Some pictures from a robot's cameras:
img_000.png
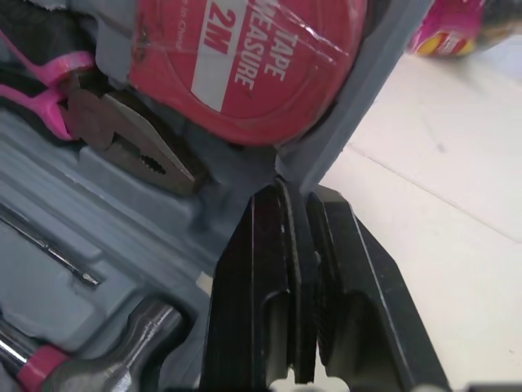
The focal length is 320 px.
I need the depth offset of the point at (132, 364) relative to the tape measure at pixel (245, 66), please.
Approximately 26 millimetres
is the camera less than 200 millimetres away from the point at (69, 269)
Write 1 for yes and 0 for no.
1
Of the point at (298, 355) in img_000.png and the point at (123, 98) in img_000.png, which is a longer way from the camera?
The point at (123, 98) in img_000.png
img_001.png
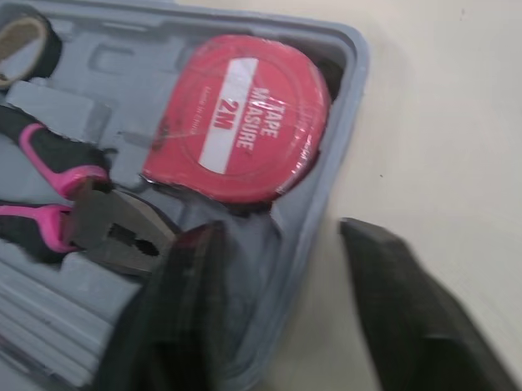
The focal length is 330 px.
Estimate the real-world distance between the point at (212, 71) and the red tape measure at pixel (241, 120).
Approximately 24 millimetres
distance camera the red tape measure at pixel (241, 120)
Approximately 109 millimetres
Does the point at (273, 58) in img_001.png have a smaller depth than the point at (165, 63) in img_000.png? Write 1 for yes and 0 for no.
0
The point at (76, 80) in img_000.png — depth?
Approximately 110 millimetres
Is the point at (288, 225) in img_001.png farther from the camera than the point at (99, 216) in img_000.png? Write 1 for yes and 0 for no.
0
